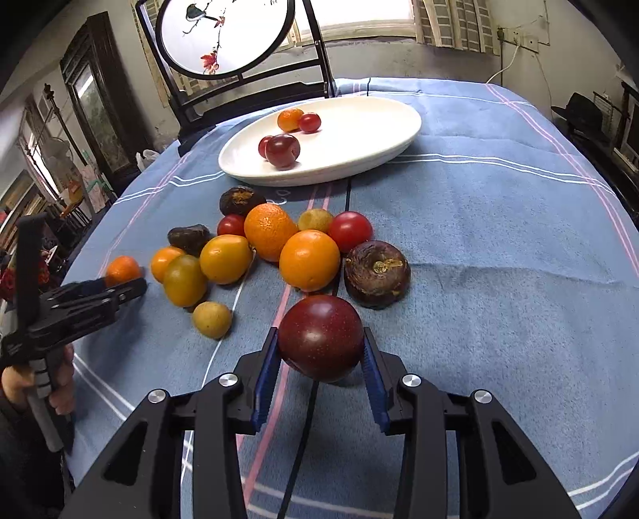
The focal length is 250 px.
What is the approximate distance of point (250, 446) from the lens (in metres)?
0.11

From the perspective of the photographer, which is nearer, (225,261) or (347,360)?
(347,360)

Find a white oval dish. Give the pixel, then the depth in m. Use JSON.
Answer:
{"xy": [360, 159], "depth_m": 0.187}

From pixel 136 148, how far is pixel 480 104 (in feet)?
5.62

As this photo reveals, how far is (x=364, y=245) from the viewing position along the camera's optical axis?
151 millimetres

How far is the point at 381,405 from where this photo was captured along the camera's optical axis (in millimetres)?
71

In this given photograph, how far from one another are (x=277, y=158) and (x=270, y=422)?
0.24 m

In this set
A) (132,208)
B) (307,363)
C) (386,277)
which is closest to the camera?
(307,363)

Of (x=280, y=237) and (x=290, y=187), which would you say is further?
(x=290, y=187)

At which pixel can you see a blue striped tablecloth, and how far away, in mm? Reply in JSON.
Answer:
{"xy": [499, 247], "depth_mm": 144}

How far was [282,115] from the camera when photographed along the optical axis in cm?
30.9

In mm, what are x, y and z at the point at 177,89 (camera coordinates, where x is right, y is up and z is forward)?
(-327, 418, 375)

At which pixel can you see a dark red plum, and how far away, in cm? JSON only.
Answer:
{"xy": [322, 337], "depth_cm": 9.7}

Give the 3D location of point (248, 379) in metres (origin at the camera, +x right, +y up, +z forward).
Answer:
(-0.025, -0.038, 0.078)

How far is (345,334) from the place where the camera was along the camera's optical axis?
99 millimetres

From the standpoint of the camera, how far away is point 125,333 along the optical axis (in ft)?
0.58

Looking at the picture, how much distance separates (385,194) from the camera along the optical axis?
20.2cm

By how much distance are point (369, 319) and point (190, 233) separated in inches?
6.61

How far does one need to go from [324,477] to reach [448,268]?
14.4 centimetres

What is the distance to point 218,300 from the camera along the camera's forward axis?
0.18 m
